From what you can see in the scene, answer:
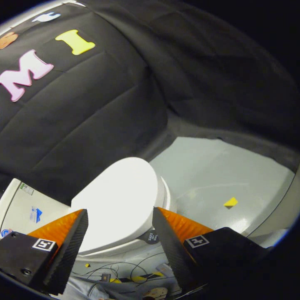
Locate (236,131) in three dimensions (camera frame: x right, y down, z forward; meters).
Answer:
(0.532, -0.130, 0.702)

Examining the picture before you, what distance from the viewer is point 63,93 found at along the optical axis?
642 millimetres

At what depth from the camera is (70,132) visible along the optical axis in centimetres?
74.9

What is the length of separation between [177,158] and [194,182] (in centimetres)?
25.5

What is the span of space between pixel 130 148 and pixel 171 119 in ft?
1.51

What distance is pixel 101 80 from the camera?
733 mm

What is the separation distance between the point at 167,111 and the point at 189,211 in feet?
2.81

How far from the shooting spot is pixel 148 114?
3.256 feet

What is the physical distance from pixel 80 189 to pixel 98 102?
0.76 m

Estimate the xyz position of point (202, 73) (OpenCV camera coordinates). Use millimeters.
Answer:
(320, -482, 607)

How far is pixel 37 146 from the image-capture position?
2.147 feet

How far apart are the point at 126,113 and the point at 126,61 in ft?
1.48

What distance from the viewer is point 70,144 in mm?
773

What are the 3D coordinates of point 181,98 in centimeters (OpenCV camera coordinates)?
(23.7, -40.2, 87.9)

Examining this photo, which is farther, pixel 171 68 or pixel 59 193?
pixel 59 193

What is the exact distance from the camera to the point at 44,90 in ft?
1.86

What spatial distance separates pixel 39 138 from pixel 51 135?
8.8 centimetres

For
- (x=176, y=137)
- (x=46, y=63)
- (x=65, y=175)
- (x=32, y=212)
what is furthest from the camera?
(x=176, y=137)

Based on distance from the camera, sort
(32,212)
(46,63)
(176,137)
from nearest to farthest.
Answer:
(32,212) < (46,63) < (176,137)

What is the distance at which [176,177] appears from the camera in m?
0.77

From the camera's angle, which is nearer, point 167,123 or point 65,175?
point 65,175

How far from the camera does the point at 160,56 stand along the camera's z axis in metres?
0.69

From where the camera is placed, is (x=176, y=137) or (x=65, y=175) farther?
(x=176, y=137)
